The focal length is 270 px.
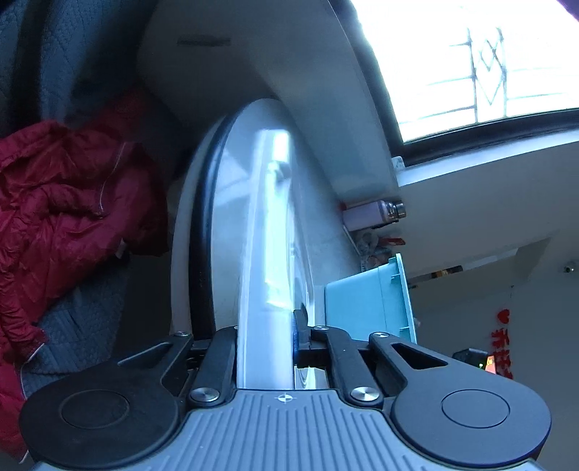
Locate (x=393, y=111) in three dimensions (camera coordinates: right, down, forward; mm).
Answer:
(369, -489, 809)

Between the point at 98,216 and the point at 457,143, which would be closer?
the point at 98,216

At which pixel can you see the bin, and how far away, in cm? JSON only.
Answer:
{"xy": [366, 304], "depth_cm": 50.5}

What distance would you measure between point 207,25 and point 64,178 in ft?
1.493

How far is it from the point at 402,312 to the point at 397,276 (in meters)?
0.074

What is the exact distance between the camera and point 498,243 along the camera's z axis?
1198mm

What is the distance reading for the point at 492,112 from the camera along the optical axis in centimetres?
76.0

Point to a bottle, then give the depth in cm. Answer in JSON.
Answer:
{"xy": [373, 214], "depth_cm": 91.4}

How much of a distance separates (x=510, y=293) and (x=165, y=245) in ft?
7.853

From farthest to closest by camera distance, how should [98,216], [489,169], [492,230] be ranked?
[492,230] → [489,169] → [98,216]

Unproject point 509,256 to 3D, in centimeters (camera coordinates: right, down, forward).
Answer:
(187.5, 5.1, 172.8)

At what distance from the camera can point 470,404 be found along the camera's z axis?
0.048 meters

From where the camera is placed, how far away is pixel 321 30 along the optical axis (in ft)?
1.564

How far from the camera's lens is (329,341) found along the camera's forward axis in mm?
94

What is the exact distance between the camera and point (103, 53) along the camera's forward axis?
387mm

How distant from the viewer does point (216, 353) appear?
0.269 feet

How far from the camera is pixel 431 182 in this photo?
90.7cm

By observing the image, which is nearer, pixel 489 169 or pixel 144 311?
pixel 144 311

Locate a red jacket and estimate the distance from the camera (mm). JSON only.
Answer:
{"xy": [62, 217], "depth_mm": 319}

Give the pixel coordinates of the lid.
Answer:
(264,232)

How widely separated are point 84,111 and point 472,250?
1724 mm
